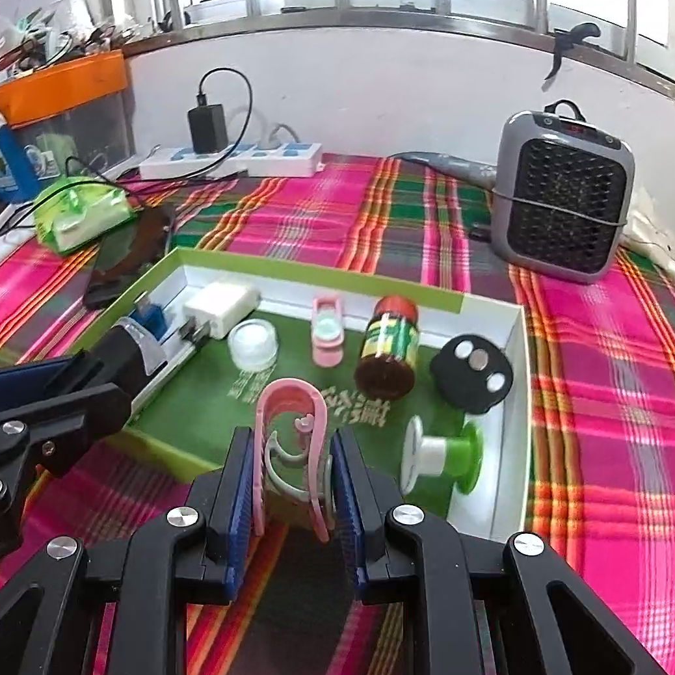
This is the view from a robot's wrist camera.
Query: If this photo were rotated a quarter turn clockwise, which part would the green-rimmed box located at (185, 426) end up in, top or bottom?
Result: Top
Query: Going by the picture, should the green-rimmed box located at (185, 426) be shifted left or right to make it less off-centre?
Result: Right
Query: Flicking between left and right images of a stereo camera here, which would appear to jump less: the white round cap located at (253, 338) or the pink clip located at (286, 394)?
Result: The white round cap
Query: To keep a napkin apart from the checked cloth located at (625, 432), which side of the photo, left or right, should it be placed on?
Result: Left
